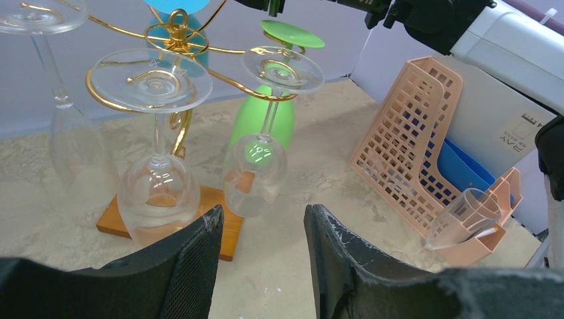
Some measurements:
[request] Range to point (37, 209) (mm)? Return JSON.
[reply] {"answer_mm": 437}
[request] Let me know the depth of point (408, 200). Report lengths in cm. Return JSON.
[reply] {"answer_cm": 59.6}
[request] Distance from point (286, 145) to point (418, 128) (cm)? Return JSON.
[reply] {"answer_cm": 28.5}
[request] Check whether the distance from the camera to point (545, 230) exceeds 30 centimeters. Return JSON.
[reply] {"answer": true}
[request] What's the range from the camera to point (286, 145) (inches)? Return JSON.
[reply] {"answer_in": 15.1}
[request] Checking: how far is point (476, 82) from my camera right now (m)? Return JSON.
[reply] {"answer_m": 0.496}
